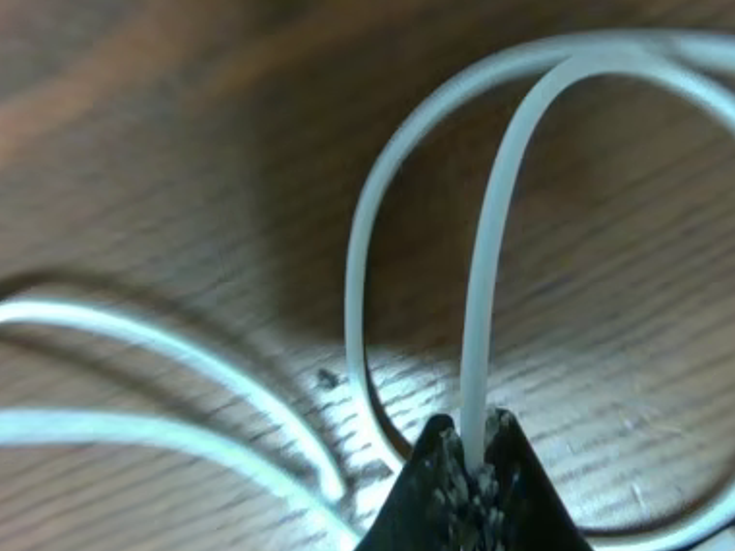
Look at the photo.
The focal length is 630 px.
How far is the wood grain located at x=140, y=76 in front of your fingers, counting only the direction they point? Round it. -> Approximately 3 cm
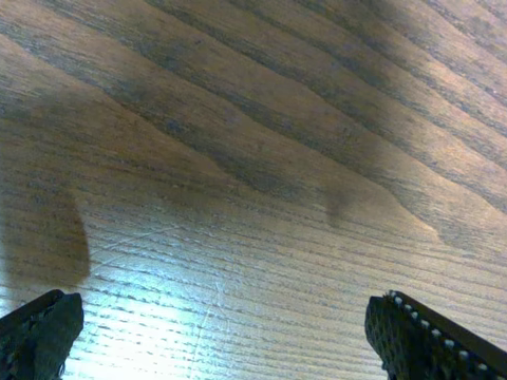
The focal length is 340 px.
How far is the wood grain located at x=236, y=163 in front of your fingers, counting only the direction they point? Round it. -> Approximately 3 cm
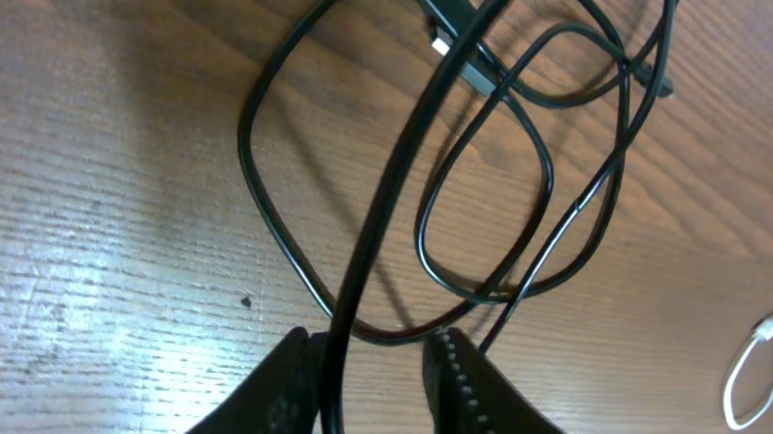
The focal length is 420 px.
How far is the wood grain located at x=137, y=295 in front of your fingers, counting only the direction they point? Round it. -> Approximately 4 cm
